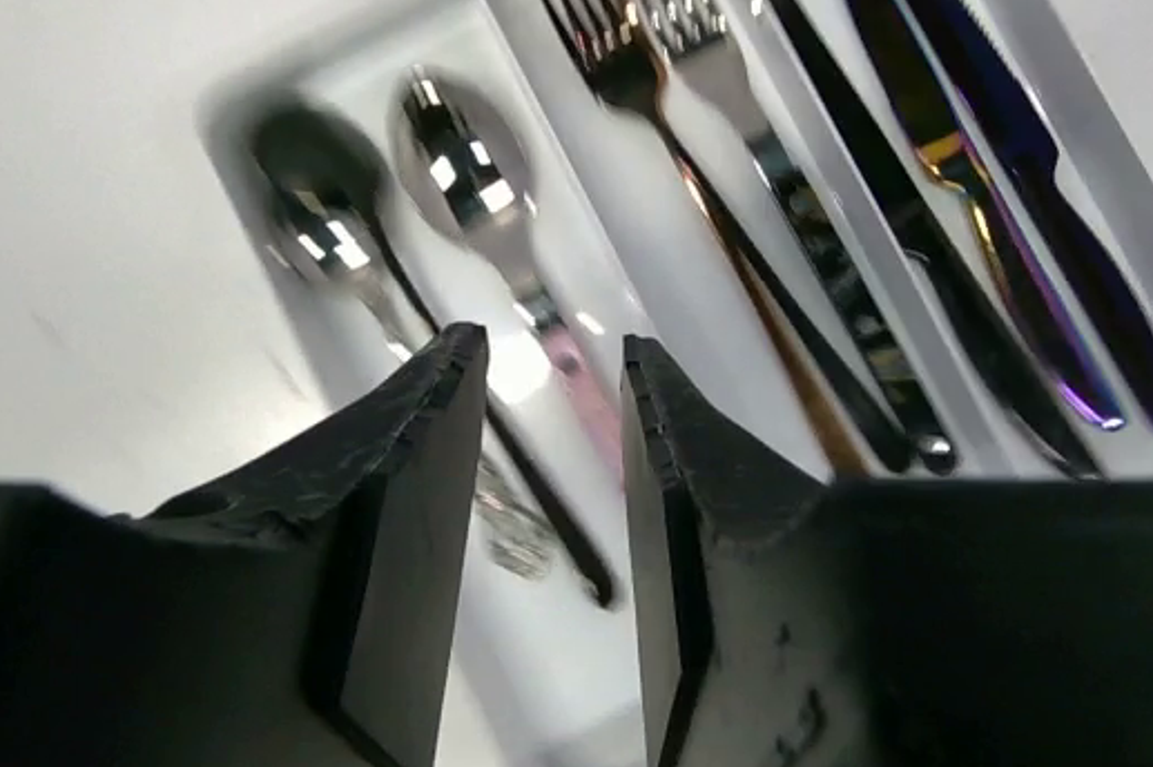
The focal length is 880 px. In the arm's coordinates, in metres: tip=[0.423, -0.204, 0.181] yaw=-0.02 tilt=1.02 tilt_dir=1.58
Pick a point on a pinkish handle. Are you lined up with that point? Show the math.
Pinkish handle: at (580, 386)
Spot straight below the gripper: (588, 362)
Gap right in the image ≈ -0.002 m
Gap up in the image ≈ -0.008 m
Image right, in the arm's axes = (cos(yaw), sin(yaw)) = (cos(-0.02), sin(-0.02)) = (1.000, -0.020)
Image up, in the arm's axes = (-sin(yaw), cos(yaw)) = (0.020, 1.000)
Move = gap right × image right + gap up × image up = -0.002 × (1.000, -0.020) + (-0.008) × (0.020, 1.000) = (-0.002, -0.008) m
Goal = tip + move = (0.423, -0.204) + (-0.002, -0.008) = (0.421, -0.212) m
Length of the move = √((-0.002)² + (-0.008)²) = 0.008 m
Lined up (within 0.02 m)? 0.008 < 0.02, so yes
